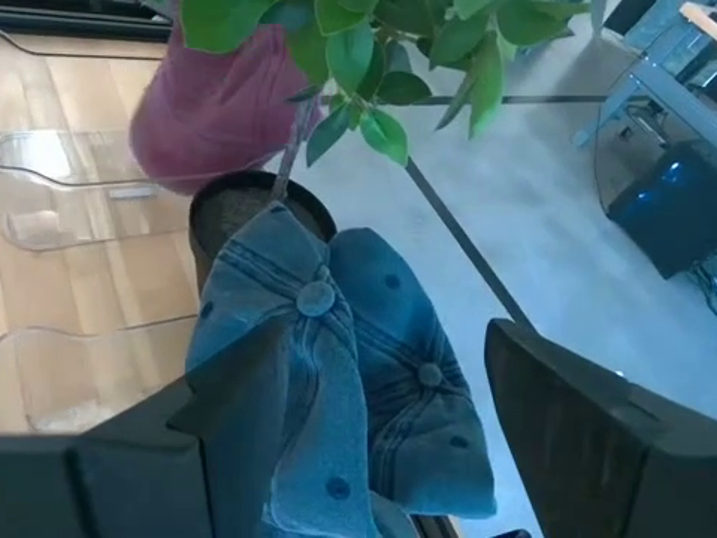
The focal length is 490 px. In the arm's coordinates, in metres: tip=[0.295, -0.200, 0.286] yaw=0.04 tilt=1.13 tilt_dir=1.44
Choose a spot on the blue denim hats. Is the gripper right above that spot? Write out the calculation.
Blue denim hats: at (341, 404)
Spot straight below the gripper: below the picture
Error right in the picture ≈ 0.020 m
Error up in the picture ≈ 0.029 m
Picture right, in the arm's axes = (cos(yaw), sin(yaw)) = (cos(0.04), sin(0.04)) = (0.999, 0.040)
Picture up, in the arm's axes = (-sin(yaw), cos(yaw)) = (-0.040, 0.999)
Move = error right * picture right + error up * picture up = 0.020 * (0.999, 0.040) + 0.029 * (-0.040, 0.999) = (0.019, 0.030) m
New position = tip + move = (0.295, -0.200) + (0.019, 0.030) = (0.314, -0.170) m
Length of the move = sqrt(0.019^2 + 0.030^2) = 0.036 m
Lined up (within 0.02 m)? 0.036 >= 0.02, so no
